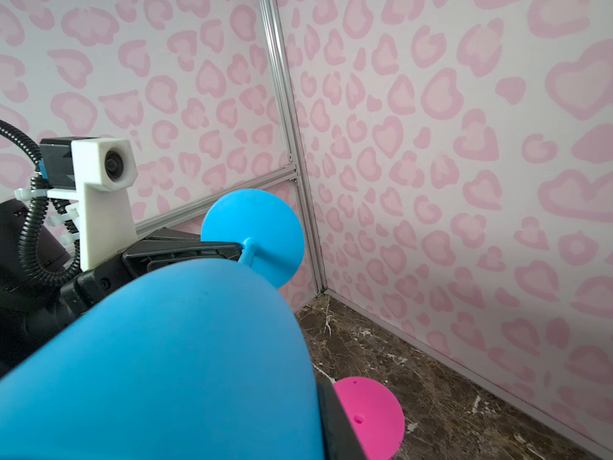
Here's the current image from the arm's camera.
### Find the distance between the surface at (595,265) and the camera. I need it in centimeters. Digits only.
40.3

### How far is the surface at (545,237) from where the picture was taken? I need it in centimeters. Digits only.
43.6

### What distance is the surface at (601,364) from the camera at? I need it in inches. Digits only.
17.0

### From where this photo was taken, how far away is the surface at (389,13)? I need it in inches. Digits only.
19.7

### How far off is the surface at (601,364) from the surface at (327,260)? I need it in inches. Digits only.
24.0

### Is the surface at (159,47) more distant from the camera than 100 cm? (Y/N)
N

